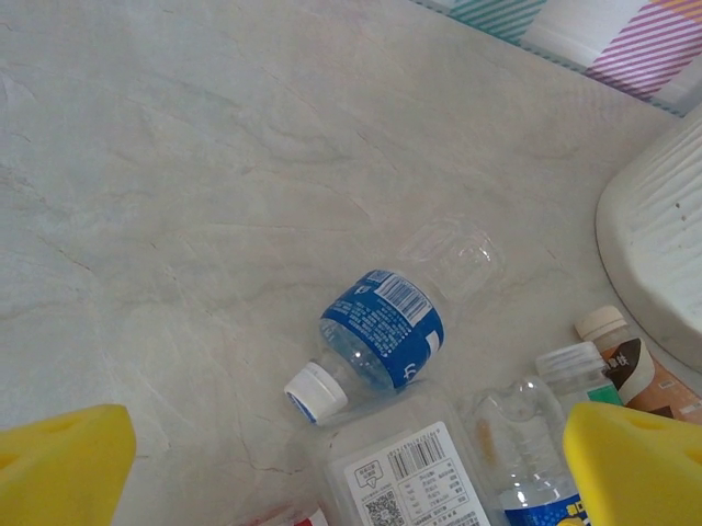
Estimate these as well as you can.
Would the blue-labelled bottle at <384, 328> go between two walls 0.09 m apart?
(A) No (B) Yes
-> B
